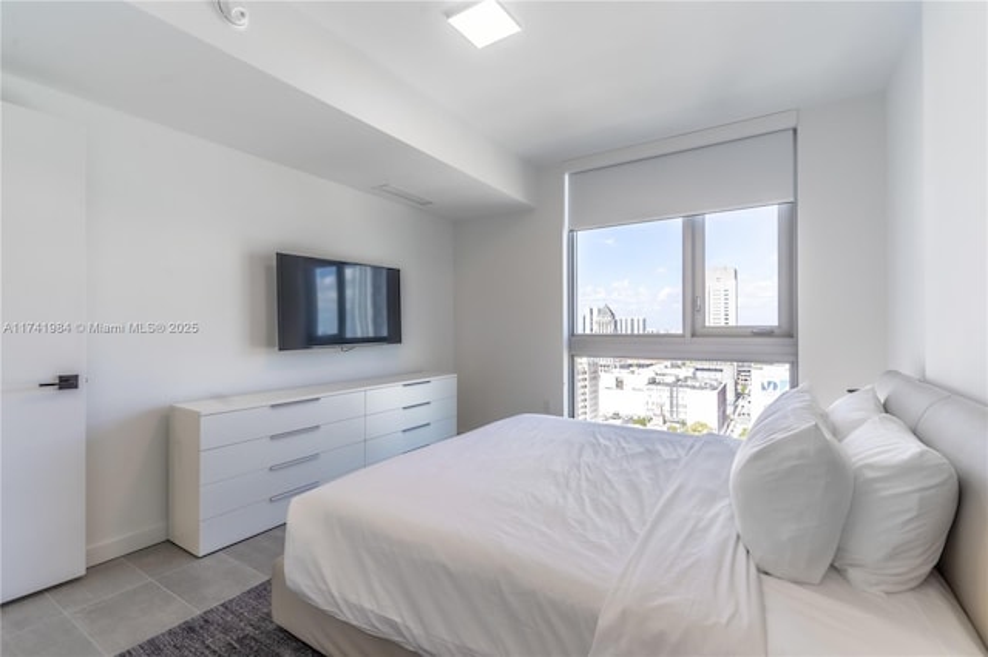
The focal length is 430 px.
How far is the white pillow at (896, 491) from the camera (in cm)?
96.6
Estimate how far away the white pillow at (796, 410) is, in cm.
150.6
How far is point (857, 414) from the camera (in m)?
1.556
